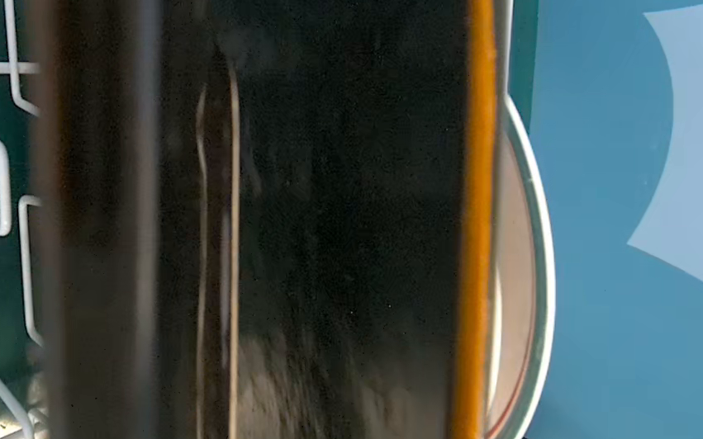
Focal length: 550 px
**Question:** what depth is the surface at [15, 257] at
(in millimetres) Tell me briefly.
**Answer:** The distance from the camera to the surface at [15, 257] is 215 mm.

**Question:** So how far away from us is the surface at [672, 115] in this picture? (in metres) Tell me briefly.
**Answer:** The camera is separated from the surface at [672, 115] by 0.640 m.

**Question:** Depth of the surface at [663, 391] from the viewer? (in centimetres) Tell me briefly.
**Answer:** The surface at [663, 391] sits 69.7 cm from the camera.

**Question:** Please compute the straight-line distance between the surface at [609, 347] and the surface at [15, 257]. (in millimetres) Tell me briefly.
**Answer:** A string stretched from the surface at [609, 347] to the surface at [15, 257] would measure 644 mm.

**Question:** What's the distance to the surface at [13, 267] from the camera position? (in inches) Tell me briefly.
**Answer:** The depth of the surface at [13, 267] is 8.5 in.

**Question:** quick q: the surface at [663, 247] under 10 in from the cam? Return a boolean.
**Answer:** False

